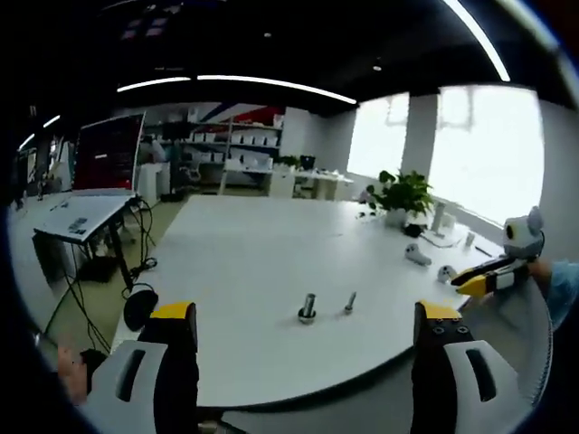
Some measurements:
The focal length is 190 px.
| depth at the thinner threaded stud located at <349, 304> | 0.379 m |
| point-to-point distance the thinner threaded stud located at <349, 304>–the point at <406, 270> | 0.345 m |
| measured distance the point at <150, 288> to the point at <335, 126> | 5.606 m |
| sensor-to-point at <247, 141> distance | 5.029 m |
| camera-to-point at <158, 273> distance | 0.391 m |
